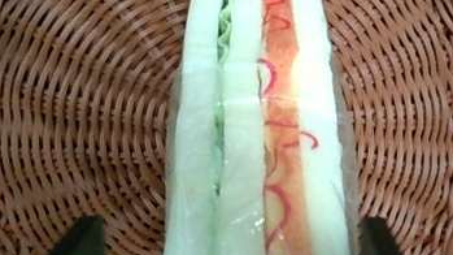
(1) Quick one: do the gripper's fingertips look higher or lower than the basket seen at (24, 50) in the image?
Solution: Lower
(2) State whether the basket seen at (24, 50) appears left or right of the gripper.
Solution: Left
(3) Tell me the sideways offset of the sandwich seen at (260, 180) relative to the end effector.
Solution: Right 0.3 inches
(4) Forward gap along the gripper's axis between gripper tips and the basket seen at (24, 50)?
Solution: 2.6 inches
